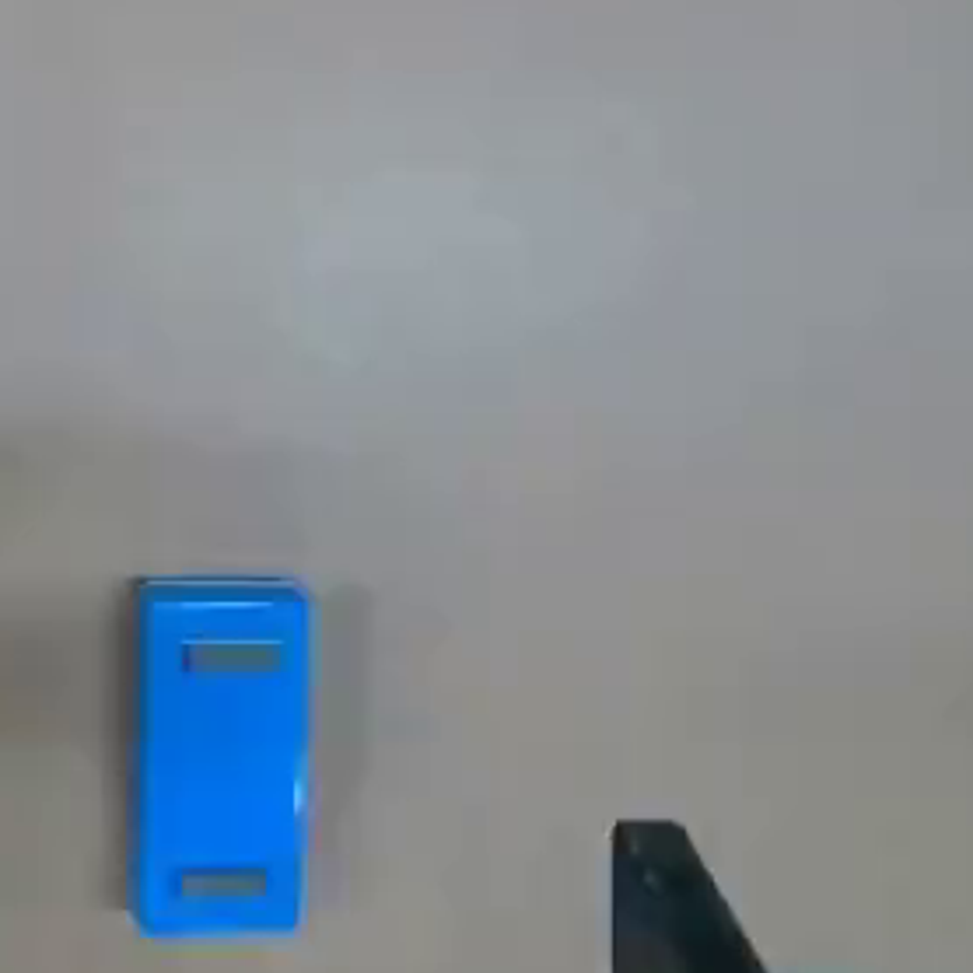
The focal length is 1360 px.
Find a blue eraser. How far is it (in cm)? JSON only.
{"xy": [218, 771], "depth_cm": 42.3}
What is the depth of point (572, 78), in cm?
46.5
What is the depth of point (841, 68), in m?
0.475
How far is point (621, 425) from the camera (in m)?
0.467
